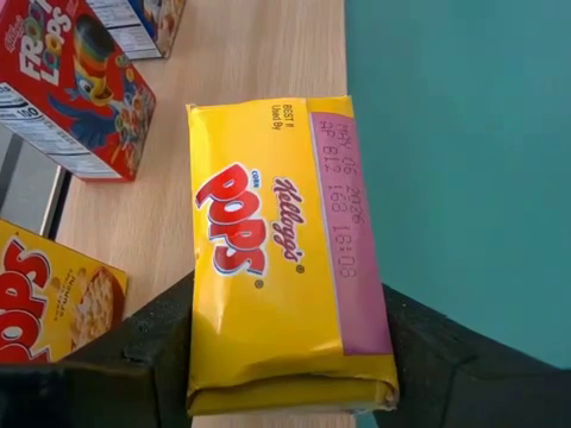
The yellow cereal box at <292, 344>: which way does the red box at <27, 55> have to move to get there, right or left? right
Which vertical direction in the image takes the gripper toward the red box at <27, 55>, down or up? up
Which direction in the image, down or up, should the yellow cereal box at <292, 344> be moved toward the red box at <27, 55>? up
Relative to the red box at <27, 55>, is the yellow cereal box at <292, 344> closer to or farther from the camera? closer
